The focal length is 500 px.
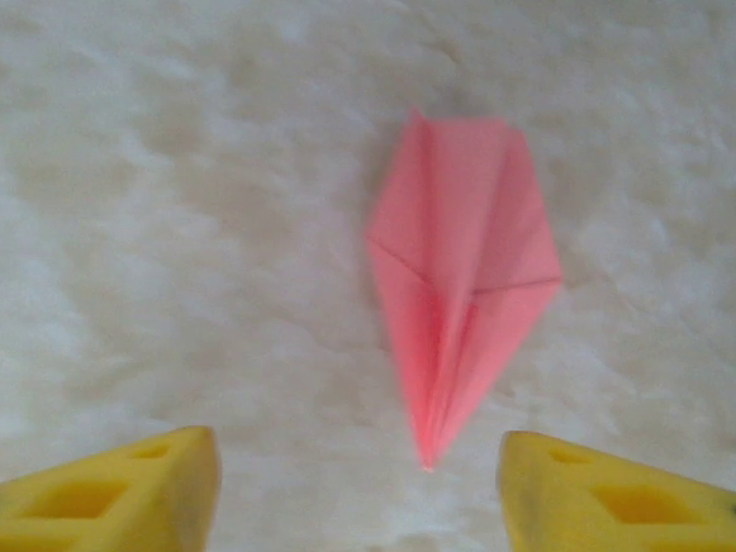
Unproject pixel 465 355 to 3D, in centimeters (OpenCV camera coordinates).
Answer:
(5.5, 4.5, 28.2)

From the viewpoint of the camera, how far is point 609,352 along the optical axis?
1.017 ft

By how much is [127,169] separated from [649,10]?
1.208 feet

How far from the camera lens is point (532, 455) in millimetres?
80

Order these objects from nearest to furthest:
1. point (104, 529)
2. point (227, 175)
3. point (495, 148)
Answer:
point (104, 529) < point (495, 148) < point (227, 175)

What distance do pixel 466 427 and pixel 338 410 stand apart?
0.075 metres

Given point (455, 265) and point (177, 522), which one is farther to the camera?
point (455, 265)

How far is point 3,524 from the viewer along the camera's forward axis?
60 mm

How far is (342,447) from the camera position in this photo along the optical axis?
277 mm

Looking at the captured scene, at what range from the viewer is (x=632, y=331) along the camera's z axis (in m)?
0.315

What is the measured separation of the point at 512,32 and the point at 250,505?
0.336 meters

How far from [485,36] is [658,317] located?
0.702 feet

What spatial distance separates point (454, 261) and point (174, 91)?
0.194 meters

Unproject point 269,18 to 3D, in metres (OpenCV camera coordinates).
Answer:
(-0.062, -0.163, 0.310)

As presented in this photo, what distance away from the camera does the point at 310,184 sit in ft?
0.977

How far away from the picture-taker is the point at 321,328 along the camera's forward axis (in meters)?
0.286

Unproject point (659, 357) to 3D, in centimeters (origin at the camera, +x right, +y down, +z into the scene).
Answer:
(18.2, 5.1, 31.4)

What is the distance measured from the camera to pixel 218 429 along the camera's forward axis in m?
0.269

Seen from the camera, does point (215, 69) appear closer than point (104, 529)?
No

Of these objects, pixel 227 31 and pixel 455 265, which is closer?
pixel 455 265

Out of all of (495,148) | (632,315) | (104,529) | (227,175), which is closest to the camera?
(104,529)

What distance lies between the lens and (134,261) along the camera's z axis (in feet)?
0.904

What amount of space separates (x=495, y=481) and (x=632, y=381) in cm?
10.7
